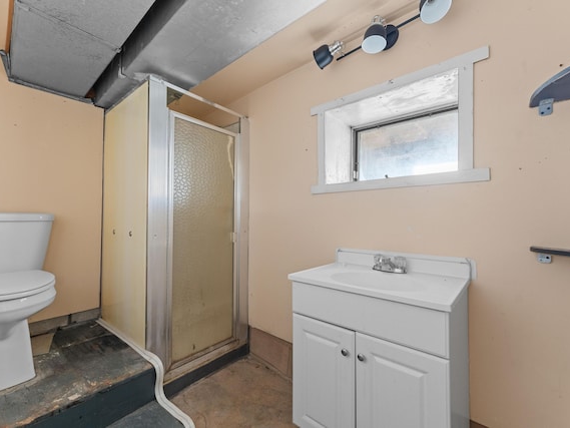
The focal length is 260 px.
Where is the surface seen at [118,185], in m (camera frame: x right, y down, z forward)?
(-1.22, -0.21, 1.88)

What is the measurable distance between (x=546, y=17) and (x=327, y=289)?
1391 millimetres

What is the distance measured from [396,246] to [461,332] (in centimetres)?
47

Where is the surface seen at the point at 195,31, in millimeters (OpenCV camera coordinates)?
(-447, -907, 1292)

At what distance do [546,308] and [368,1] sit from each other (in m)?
1.55

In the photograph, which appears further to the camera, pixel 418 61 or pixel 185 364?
pixel 185 364

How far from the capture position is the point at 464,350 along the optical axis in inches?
44.4

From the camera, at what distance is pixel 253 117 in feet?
6.98

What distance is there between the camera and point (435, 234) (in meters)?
1.30

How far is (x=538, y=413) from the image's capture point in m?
1.05

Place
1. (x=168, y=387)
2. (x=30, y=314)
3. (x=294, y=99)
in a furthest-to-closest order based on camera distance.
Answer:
(x=294, y=99) > (x=168, y=387) > (x=30, y=314)

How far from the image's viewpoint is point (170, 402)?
1.47 metres

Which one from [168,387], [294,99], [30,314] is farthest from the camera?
[294,99]

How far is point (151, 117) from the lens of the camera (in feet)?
5.18

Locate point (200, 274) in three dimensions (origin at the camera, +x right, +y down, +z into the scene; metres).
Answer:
(-0.60, 0.43, 1.85)

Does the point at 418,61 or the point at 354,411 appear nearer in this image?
the point at 354,411

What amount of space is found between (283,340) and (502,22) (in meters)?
2.08

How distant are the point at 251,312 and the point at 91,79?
80.2 inches

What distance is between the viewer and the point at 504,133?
1132 mm

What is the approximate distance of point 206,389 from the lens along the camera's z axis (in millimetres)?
1629

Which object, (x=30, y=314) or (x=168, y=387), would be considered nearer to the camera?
(x=30, y=314)

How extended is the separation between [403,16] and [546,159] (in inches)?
37.8

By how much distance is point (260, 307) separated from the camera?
6.68ft
